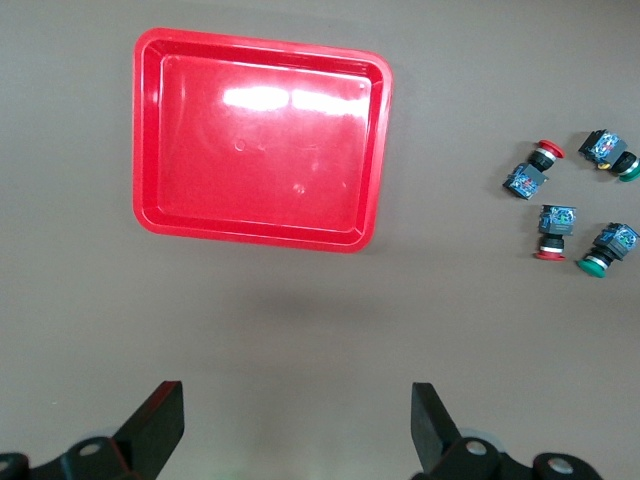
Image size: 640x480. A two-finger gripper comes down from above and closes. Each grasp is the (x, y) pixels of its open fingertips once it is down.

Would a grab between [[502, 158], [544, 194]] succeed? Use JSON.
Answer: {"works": true}

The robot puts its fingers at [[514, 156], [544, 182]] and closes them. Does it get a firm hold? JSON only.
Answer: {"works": true}

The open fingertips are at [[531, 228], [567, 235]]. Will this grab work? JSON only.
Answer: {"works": true}

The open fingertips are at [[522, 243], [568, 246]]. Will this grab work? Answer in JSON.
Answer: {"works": true}

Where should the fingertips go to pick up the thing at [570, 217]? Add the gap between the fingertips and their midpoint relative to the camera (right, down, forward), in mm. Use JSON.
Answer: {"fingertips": [[526, 221], [573, 235]], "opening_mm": 74, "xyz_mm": [328, -23, 556]}

